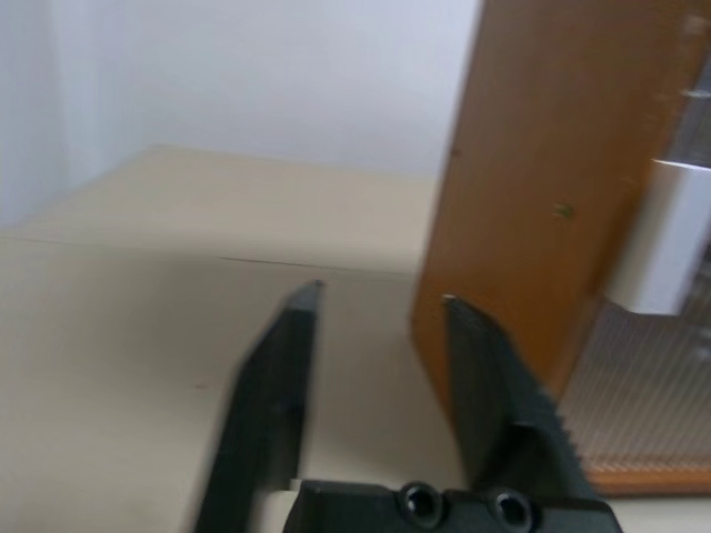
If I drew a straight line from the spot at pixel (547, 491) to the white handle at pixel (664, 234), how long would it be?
90 millimeters
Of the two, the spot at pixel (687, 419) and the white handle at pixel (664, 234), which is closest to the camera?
the white handle at pixel (664, 234)
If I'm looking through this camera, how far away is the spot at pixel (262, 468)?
61 millimeters
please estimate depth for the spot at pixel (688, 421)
179 millimeters
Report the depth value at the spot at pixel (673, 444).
184 millimeters
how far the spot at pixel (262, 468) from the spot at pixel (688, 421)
195 millimeters
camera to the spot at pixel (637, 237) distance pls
125 millimeters
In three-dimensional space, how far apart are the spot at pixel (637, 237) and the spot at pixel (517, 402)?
82 millimeters
